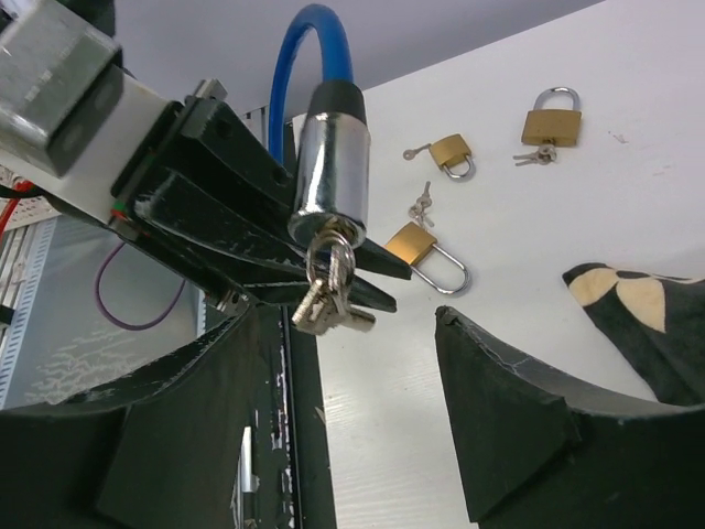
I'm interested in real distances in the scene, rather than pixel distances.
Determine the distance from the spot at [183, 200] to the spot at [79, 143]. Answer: about 3.8 cm
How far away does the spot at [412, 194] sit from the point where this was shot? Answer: about 59.8 cm
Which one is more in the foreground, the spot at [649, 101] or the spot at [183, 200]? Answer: the spot at [183, 200]
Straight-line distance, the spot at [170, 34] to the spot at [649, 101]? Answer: about 69.5 cm
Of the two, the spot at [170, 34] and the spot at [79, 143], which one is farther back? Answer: the spot at [170, 34]
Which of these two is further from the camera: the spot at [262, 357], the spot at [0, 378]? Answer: the spot at [0, 378]
